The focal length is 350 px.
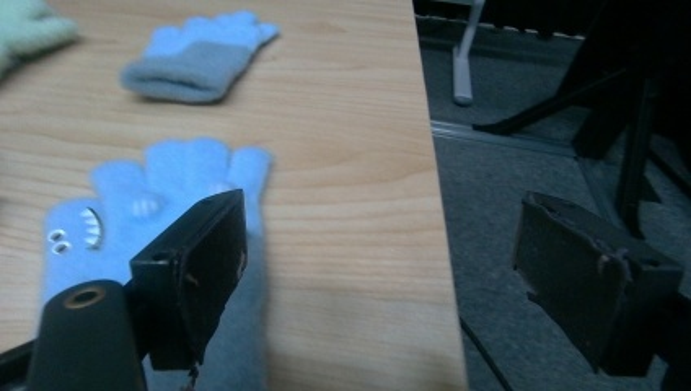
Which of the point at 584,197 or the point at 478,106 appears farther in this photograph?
the point at 478,106

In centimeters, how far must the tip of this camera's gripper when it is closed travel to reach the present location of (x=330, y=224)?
4.3

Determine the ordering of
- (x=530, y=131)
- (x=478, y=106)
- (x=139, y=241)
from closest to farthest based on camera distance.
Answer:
(x=139, y=241)
(x=530, y=131)
(x=478, y=106)

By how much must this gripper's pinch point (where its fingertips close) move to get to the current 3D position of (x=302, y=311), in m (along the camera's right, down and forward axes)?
(-0.024, 0.032, 0.012)

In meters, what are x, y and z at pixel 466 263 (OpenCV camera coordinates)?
(0.308, 0.167, 0.885)

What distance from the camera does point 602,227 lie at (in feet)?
0.239

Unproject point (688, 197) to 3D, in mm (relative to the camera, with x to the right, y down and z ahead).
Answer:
(1060, 5, 1081)

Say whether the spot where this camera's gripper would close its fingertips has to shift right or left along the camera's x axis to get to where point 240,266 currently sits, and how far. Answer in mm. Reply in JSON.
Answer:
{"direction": "left", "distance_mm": 36}

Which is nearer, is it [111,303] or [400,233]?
[111,303]

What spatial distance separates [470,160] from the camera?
1.160 metres

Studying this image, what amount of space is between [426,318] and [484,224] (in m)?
0.924

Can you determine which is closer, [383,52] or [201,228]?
[201,228]

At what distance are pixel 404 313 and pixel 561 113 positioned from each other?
5.066 ft

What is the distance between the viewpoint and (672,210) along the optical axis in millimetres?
1038

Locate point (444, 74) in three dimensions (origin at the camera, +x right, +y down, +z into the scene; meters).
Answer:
(0.434, -0.530, 1.528)

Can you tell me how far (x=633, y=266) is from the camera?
0.061 m

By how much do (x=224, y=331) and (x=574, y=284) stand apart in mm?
93

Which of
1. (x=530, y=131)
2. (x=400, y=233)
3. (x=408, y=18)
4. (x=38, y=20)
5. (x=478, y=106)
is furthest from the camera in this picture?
(x=478, y=106)

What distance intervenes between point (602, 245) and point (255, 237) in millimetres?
110

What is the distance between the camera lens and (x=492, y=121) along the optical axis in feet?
4.267

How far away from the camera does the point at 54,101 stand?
0.199 metres

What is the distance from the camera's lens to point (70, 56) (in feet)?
0.773

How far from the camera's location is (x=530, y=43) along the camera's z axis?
1.883 metres

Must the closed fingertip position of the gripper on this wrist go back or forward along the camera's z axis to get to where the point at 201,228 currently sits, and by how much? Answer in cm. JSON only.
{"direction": "back", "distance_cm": 3.9}

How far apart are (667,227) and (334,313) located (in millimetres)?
1257

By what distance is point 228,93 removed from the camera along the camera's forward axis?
0.711ft

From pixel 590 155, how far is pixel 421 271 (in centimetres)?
128.7
